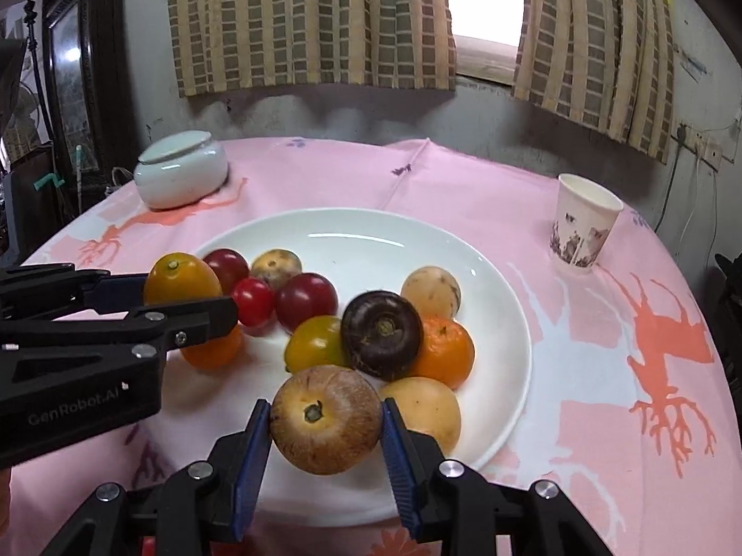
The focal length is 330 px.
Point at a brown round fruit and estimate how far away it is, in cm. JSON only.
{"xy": [327, 413], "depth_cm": 10.0}
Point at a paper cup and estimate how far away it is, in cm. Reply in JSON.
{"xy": [587, 209], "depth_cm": 20.1}
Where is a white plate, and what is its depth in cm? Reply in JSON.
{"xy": [362, 250], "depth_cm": 26.7}
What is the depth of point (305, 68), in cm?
66.2
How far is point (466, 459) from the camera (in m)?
0.129
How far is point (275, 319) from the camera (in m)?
0.225
